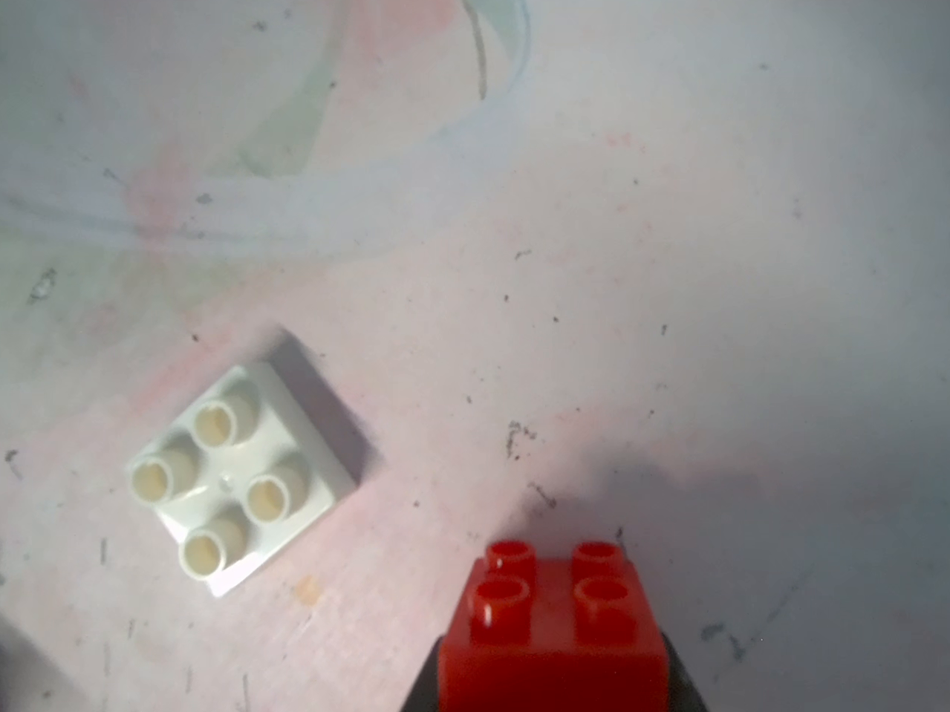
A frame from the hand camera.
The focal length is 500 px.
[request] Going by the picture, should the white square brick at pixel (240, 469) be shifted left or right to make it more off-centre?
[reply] Left.
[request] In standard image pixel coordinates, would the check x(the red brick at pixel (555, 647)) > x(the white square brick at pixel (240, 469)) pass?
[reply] Yes.
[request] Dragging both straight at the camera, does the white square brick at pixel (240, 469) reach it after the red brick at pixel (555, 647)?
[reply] Yes.
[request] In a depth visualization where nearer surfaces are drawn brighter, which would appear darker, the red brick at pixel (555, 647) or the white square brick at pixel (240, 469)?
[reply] The white square brick.
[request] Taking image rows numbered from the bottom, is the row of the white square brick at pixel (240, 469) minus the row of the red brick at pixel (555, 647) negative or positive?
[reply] Positive.
